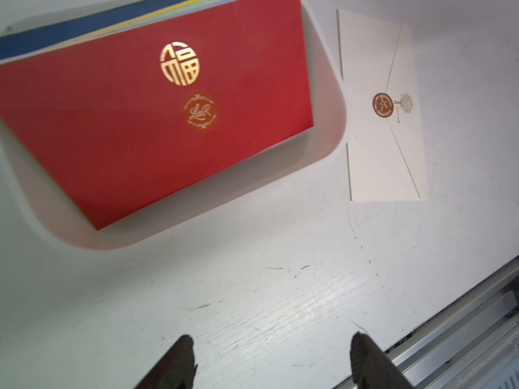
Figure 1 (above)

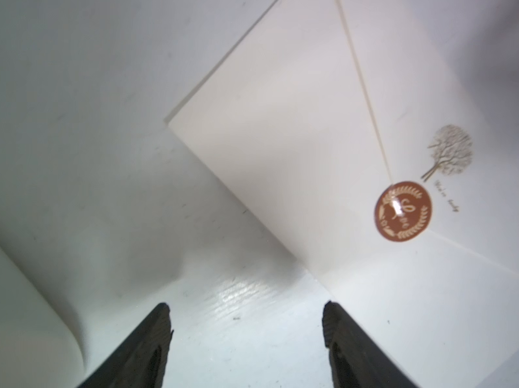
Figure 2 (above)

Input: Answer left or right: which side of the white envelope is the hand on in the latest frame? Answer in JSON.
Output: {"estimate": "left"}
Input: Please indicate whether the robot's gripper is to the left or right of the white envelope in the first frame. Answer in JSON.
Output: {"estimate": "left"}
